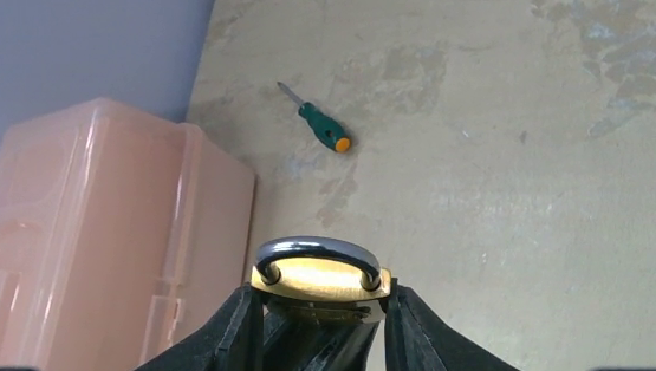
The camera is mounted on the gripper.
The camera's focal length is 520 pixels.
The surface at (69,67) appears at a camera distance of 64.0 cm.
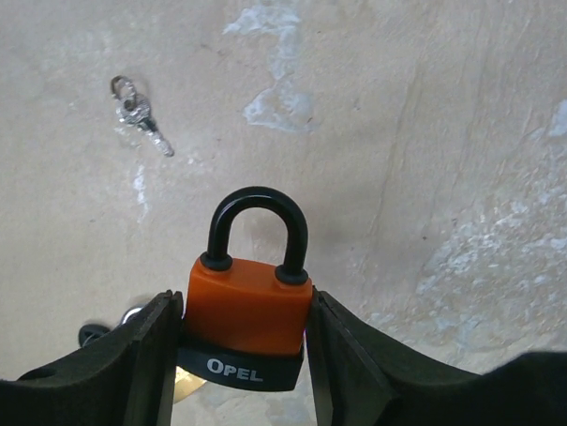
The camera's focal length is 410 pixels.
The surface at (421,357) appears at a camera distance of 8.4 cm.
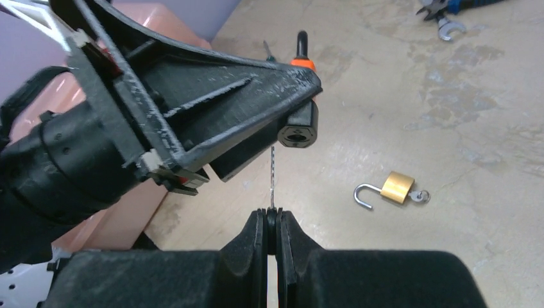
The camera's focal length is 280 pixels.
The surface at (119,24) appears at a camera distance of 13.6 cm.
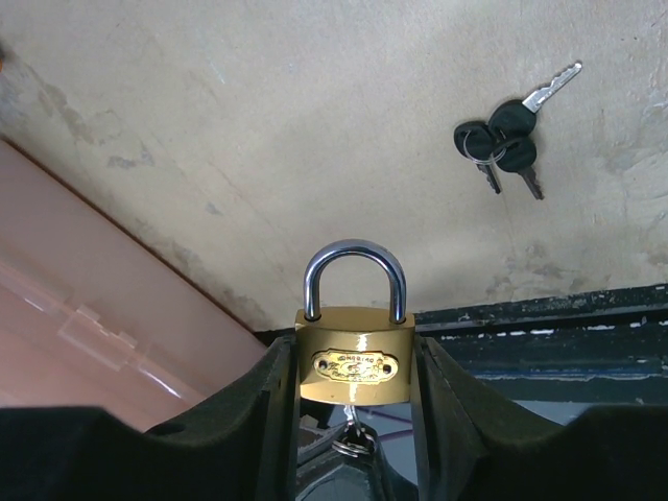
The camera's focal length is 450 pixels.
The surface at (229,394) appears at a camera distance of 9.3 cm.
